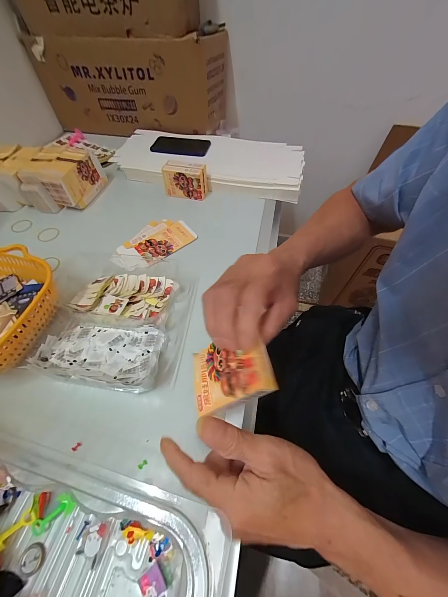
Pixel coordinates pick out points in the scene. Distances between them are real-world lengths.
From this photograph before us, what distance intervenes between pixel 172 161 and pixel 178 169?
0.110 ft

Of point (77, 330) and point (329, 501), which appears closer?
point (329, 501)

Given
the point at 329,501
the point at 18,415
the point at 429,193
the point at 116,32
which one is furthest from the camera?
the point at 116,32

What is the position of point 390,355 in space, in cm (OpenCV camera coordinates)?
(19.0, 6.5, 27.2)

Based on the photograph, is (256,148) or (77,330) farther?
(256,148)

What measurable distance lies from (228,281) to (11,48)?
968 mm

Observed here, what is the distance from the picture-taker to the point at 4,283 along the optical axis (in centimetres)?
39.5

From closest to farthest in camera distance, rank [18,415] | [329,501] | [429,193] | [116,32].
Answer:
[329,501], [429,193], [18,415], [116,32]

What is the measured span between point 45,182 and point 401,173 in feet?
2.079

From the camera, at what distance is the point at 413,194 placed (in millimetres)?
269

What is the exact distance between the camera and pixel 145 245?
0.488 meters

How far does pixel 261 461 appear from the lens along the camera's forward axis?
0.612 ft

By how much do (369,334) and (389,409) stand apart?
0.314 ft

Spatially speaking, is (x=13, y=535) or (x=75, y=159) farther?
(x=75, y=159)

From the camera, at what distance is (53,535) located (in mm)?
260

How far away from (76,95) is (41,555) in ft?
3.395

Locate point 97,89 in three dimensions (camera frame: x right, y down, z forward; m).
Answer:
(-0.371, -0.611, 0.697)

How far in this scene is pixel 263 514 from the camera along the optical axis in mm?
174

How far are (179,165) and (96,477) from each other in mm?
578

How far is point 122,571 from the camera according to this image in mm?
244

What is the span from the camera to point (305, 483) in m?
0.183

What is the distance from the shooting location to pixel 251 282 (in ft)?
0.673

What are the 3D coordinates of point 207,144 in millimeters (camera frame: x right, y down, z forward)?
(-48, -444, 684)
